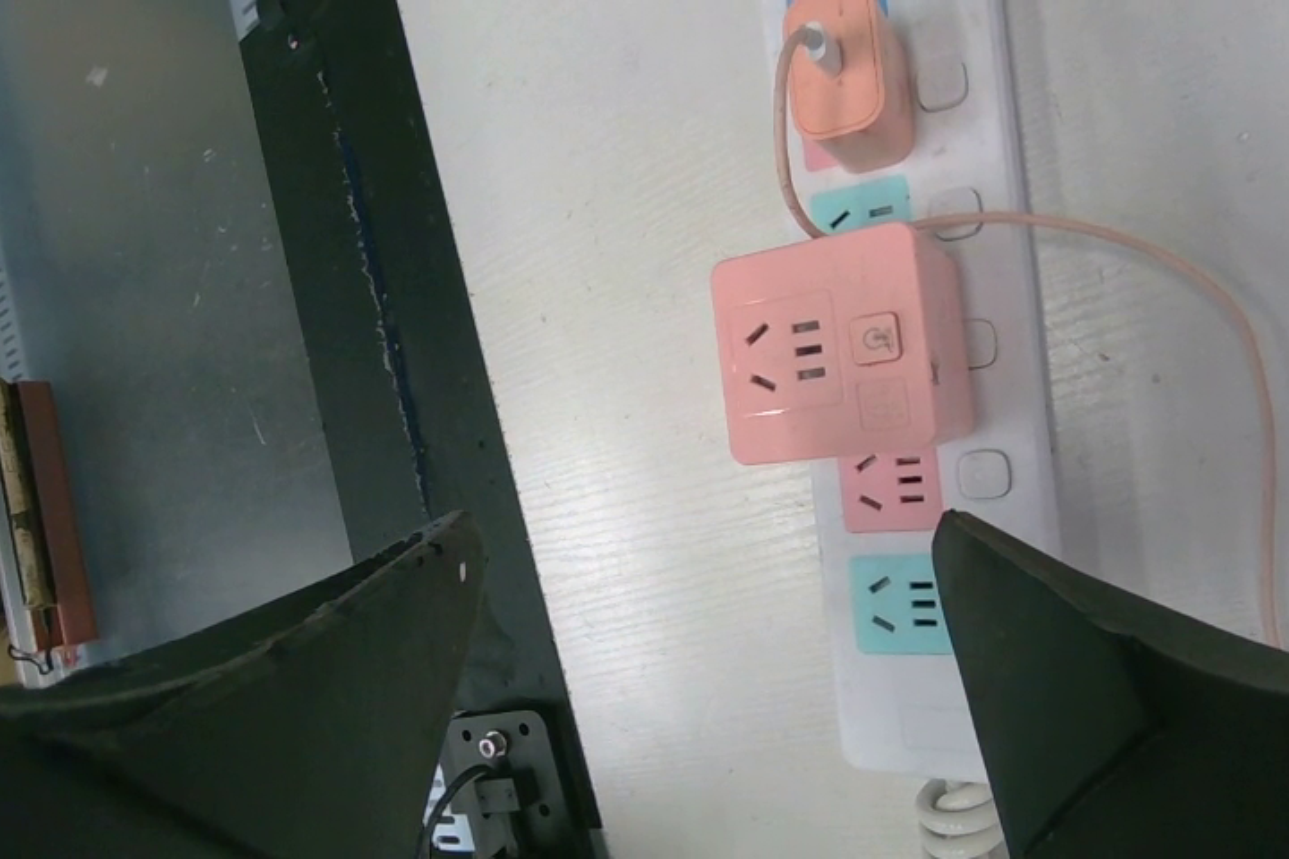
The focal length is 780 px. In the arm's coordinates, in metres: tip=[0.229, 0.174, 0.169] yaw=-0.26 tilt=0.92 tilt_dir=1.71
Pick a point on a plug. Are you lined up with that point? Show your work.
Plug: at (847, 93)
Where the gripper would land if lowered straight down: (880, 471)
Gap right in the image: about 0.002 m
Gap up in the image: about 0.109 m
Image right, in the arm's axes = (cos(yaw), sin(yaw)) = (cos(-0.26), sin(-0.26)) = (0.966, -0.257)
Image up, in the arm's axes = (-sin(yaw), cos(yaw)) = (0.257, 0.966)
Move = gap right * image right + gap up * image up = 0.002 * (0.966, -0.257) + 0.109 * (0.257, 0.966) = (0.030, 0.105) m
New position = tip + move = (0.229, 0.174) + (0.030, 0.105) = (0.259, 0.279) m
Distance to move = sqrt(0.030^2 + 0.105^2) = 0.109 m
Lined up (within 0.02 m)? 0.109 >= 0.02, so no
